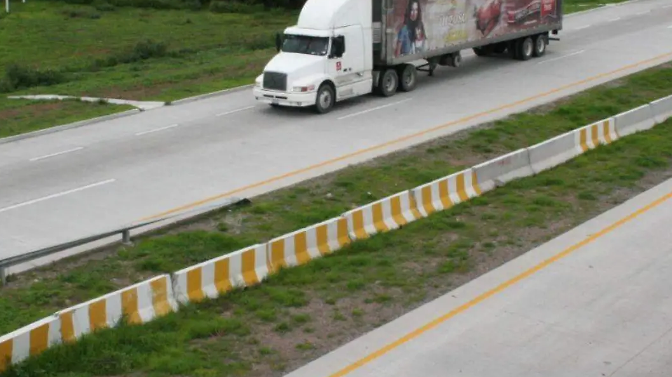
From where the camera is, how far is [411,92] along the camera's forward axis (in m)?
35.5

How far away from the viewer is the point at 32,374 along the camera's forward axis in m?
14.6

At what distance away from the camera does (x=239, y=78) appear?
38.2m

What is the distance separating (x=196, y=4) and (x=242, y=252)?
53.9m

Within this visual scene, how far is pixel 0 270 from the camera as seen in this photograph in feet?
58.3

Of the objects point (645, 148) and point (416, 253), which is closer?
point (416, 253)

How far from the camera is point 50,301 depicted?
17249mm

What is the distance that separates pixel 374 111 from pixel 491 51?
990 centimetres

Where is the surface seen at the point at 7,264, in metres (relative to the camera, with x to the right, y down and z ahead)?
(-5.20, 1.20, 17.61)

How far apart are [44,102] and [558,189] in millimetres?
17314

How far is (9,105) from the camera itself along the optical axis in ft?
113

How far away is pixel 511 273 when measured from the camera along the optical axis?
1934 centimetres

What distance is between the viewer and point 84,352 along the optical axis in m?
15.2

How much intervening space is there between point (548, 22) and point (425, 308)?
85.5 feet

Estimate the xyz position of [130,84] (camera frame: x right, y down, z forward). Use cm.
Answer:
(-701, -356, 3776)

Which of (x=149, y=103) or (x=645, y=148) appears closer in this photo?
(x=645, y=148)

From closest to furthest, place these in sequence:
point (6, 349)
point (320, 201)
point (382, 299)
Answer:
point (6, 349)
point (382, 299)
point (320, 201)

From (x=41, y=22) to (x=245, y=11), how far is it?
13.1 meters

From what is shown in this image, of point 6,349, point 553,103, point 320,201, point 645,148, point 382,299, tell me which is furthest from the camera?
point 553,103

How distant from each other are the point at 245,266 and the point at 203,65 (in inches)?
974

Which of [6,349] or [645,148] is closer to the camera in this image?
[6,349]

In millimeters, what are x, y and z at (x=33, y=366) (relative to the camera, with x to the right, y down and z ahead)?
(-3969, 2338, 14648)

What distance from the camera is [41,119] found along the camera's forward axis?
104 ft
